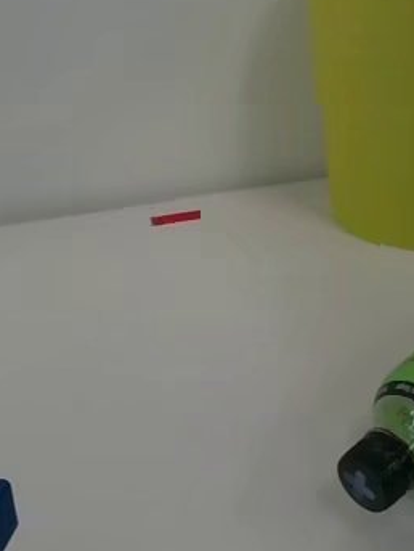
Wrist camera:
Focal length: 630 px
The picture puts the surface at column 207, row 0 at a depth of 55 centimeters.
The segment joining the surface at column 207, row 0 and the surface at column 238, row 278 has a length of 25 centimeters.
Between the surface at column 260, row 535 and the surface at column 365, row 183, the greater distance from the camera belongs to the surface at column 365, row 183.
From the camera's viewpoint, the farther of the surface at column 194, row 40 and the surface at column 238, row 278 is the surface at column 194, row 40.
In this image, the depth of the surface at column 251, row 277 is roughly 49 centimeters.
